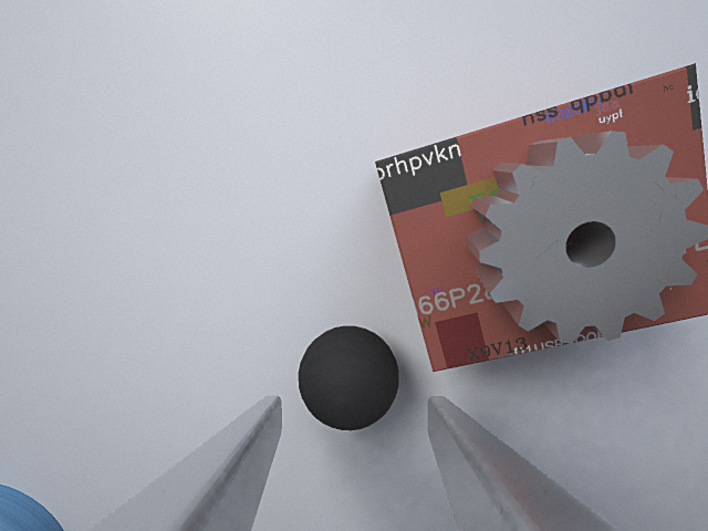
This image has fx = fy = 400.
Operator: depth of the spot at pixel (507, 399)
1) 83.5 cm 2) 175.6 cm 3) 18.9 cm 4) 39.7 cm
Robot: 3)
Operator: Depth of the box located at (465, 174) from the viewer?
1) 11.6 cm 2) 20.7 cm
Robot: 1)
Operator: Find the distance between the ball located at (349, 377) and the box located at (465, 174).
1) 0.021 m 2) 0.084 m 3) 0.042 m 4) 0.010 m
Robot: 2)
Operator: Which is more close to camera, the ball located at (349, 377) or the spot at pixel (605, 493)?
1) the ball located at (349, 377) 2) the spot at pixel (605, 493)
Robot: 1)
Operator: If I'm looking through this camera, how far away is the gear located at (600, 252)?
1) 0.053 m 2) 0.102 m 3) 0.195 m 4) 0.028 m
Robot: 2)
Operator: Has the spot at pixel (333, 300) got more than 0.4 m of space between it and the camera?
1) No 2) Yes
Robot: 1)
